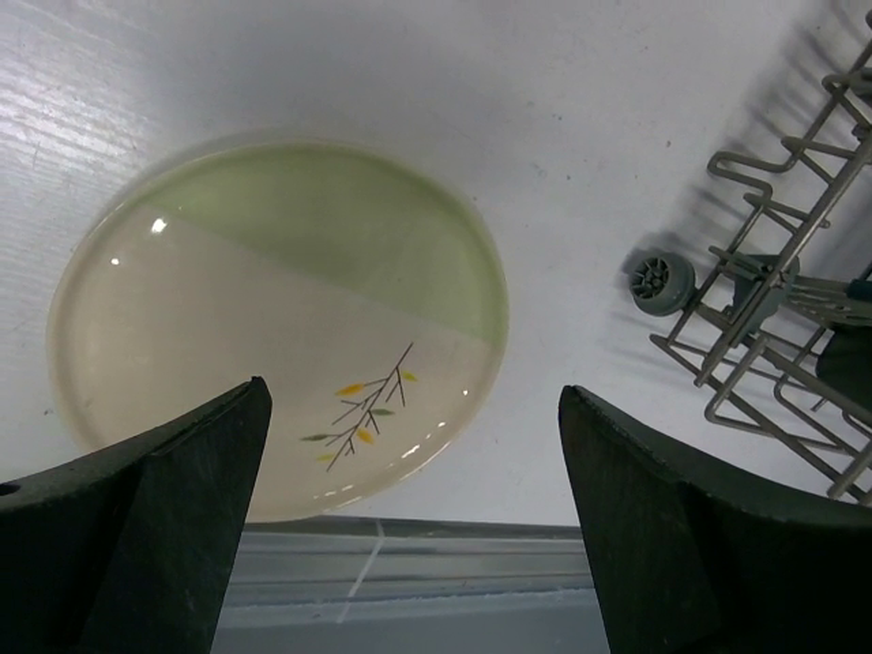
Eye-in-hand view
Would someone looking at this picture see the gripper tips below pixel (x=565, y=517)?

no

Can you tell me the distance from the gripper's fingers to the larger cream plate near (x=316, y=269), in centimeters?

approx. 10.9 centimeters

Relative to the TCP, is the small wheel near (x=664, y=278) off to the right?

yes

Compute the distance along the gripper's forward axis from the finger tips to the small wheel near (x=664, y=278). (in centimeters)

approx. 12.3 centimeters

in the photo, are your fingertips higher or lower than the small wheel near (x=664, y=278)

lower

